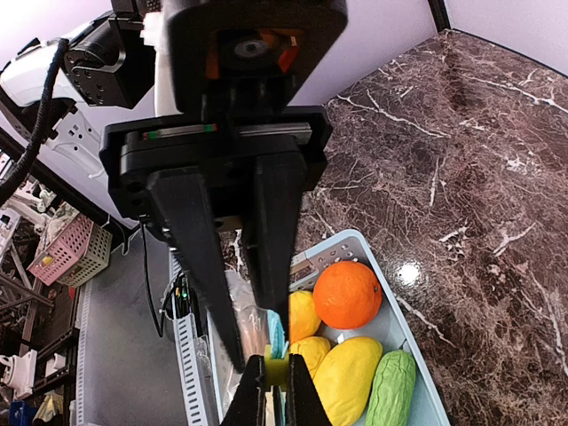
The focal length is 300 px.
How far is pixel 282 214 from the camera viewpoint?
4.39 inches

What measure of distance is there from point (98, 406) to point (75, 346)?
0.229 metres

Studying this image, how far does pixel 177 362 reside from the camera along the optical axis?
44.1 centimetres

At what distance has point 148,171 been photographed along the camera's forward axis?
105 mm

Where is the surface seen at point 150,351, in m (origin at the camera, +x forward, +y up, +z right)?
(0.483, -0.251, -0.228)

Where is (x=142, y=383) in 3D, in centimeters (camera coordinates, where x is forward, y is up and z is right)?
(45.0, -30.4, -23.9)

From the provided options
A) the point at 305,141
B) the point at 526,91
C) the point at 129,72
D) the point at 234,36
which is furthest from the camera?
the point at 526,91

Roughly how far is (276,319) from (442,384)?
0.266m

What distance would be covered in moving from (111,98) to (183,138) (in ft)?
0.409

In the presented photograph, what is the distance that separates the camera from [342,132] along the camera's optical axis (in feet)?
1.796

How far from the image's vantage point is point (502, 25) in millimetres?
422

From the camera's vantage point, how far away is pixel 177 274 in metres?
0.557

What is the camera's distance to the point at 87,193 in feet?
2.192

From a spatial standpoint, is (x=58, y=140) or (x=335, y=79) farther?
(x=335, y=79)

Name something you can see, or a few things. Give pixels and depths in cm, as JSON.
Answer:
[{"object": "pod", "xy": [390, 390], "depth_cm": 23.9}]

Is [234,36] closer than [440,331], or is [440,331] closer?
[234,36]

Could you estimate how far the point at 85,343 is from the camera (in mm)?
611
